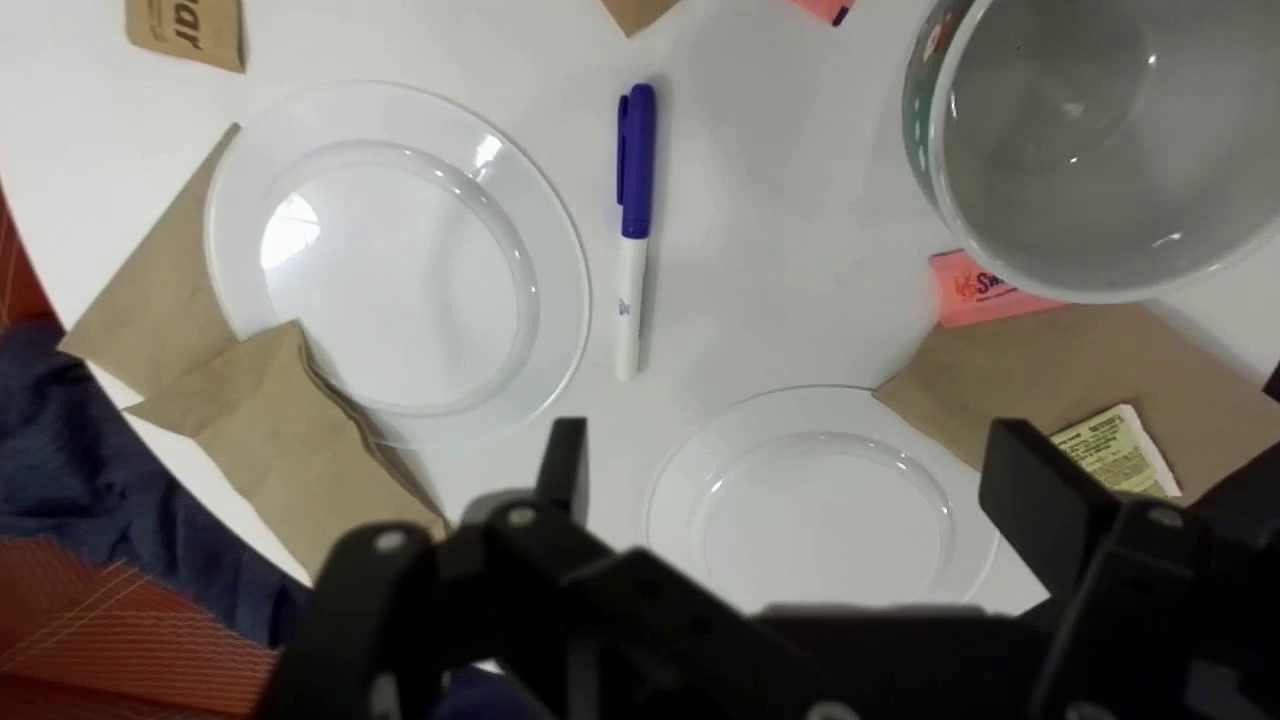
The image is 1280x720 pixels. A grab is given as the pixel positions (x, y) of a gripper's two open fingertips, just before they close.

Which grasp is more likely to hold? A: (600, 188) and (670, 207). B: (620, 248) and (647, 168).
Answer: A

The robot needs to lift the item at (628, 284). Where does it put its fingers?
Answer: [[590, 207], [676, 211]]

